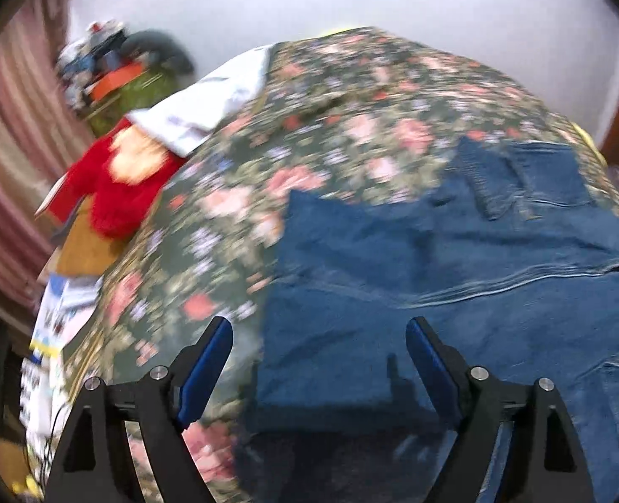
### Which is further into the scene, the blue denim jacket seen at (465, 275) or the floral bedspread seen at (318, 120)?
The floral bedspread is the more distant one.

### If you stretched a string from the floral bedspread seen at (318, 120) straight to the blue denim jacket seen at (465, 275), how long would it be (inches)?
12in

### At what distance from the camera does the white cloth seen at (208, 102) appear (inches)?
The white cloth seen at (208, 102) sits about 17in away.

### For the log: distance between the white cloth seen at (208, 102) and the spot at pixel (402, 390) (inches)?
Straight line: 22in.

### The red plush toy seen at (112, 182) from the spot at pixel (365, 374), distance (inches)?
roughly 17in

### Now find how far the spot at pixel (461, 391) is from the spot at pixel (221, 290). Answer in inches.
Best guess: 7in.

